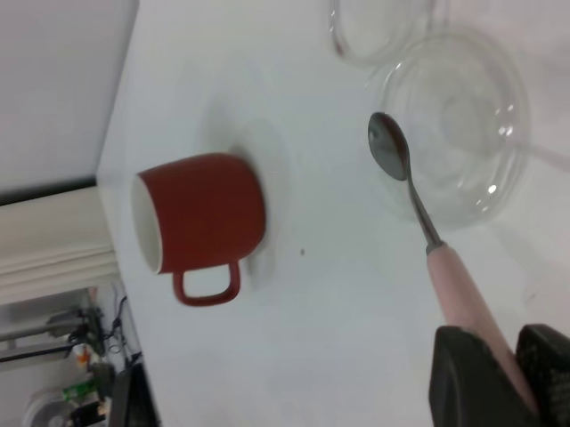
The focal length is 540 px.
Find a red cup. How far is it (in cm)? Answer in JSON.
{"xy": [199, 208], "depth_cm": 39.7}
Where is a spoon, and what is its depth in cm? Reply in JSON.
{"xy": [466, 310], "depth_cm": 13.1}
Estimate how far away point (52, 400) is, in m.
2.612
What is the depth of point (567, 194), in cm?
20.8
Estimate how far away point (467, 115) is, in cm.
24.0
